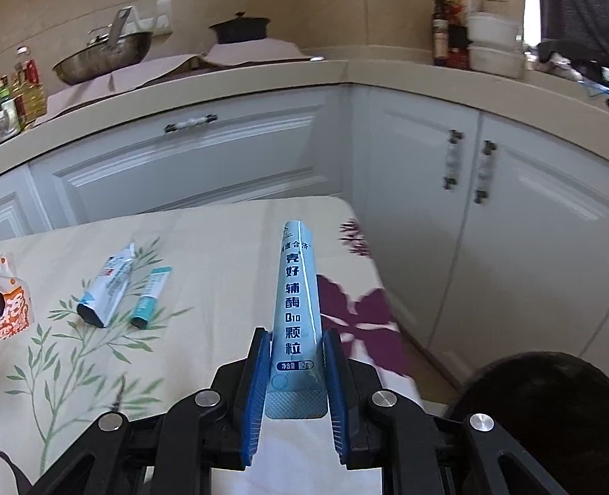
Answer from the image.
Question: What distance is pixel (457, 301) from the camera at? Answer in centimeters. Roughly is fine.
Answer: 65 cm

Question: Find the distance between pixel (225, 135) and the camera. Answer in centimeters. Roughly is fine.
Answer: 69 cm

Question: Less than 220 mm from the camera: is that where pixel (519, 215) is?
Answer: no

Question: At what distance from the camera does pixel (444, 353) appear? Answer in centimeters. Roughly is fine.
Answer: 73 cm

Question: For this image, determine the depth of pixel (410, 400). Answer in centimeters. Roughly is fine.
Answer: 7 cm

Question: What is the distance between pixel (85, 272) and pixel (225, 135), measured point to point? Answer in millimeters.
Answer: 474 mm

